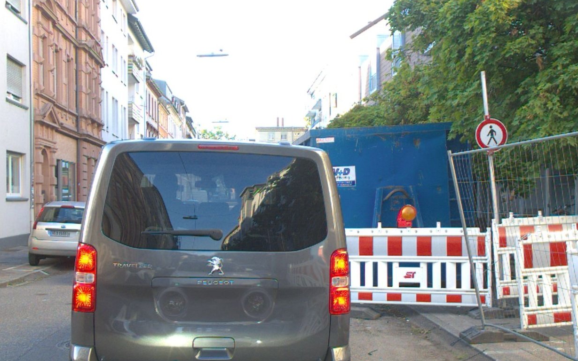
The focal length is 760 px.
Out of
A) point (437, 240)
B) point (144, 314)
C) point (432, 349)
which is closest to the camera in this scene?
point (144, 314)

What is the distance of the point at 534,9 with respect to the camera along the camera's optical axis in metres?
10.2

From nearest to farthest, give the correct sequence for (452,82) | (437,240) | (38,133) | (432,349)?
(432,349) → (437,240) → (452,82) → (38,133)

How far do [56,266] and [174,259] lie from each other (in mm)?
14050

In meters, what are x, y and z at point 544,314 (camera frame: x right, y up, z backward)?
(2.77, -1.39, -8.22)

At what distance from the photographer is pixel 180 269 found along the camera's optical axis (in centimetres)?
461

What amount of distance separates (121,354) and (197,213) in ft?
3.09

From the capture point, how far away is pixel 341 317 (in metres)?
4.77

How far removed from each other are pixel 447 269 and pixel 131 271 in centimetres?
813

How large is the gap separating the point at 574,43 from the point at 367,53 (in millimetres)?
50832

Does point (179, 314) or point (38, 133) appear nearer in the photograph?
point (179, 314)

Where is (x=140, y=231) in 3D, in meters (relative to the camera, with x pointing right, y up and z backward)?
(-0.93, -0.30, -4.74)

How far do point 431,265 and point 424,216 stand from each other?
727mm

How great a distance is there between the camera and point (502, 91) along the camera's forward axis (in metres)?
12.6

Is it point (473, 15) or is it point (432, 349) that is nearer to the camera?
point (432, 349)

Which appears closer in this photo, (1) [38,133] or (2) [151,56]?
(1) [38,133]

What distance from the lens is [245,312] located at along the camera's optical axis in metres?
4.67

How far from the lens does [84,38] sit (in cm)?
3368

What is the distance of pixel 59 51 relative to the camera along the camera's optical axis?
30160mm

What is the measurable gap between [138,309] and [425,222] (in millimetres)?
7813

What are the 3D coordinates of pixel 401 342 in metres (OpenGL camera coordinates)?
(1.25, -1.71, -8.36)

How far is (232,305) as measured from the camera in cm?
467

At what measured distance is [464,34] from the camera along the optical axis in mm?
10632
